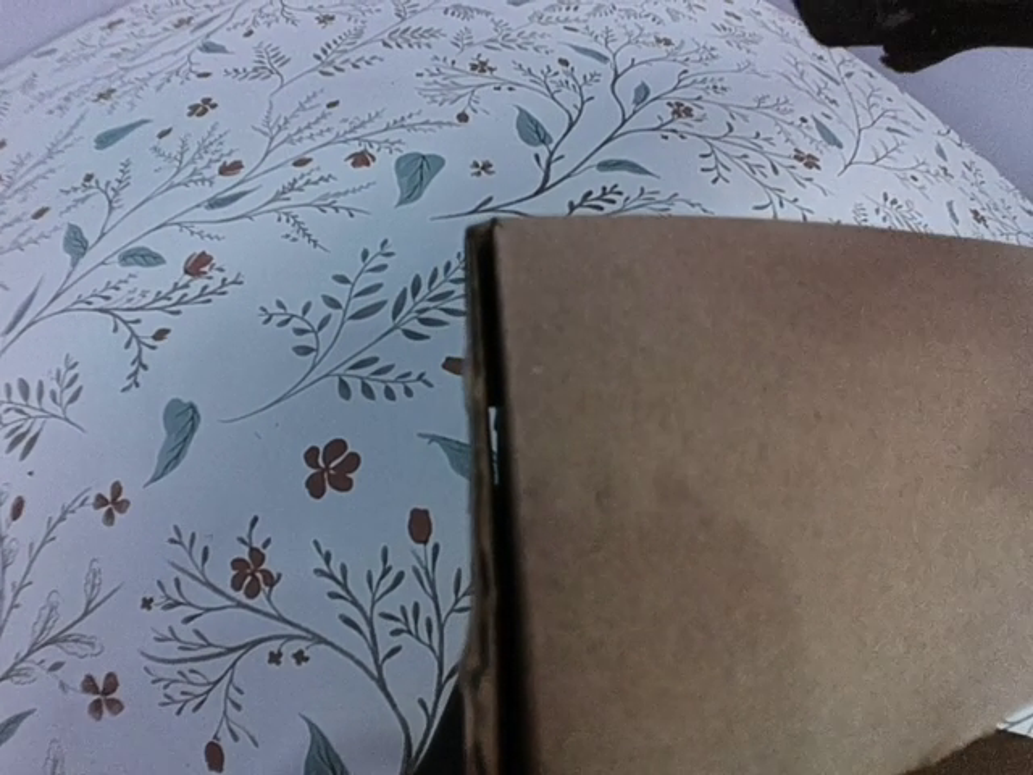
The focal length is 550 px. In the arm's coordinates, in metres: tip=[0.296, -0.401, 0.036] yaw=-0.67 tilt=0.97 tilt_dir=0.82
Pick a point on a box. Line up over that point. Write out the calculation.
Box: pixel (754, 491)
Going straight down, the gripper lands at: (513, 664)
Offset right in the image: about 0.012 m
Offset up in the image: about 0.012 m
Image right, in the arm's axes = (cos(yaw), sin(yaw)) = (cos(-0.67), sin(-0.67)) = (0.784, -0.621)
Image up, in the arm's axes = (-sin(yaw), cos(yaw)) = (0.621, 0.784)
Move = offset right * image right + offset up * image up = 0.012 * (0.784, -0.621) + 0.012 * (0.621, 0.784) = (0.017, 0.002) m
Target = tip + move = (0.296, -0.401) + (0.017, 0.002) = (0.313, -0.399) m
Length of the move = sqrt(0.017^2 + 0.002^2) = 0.017 m
Lined up before the move (within 0.02 m)? 0.017 < 0.02, so yes
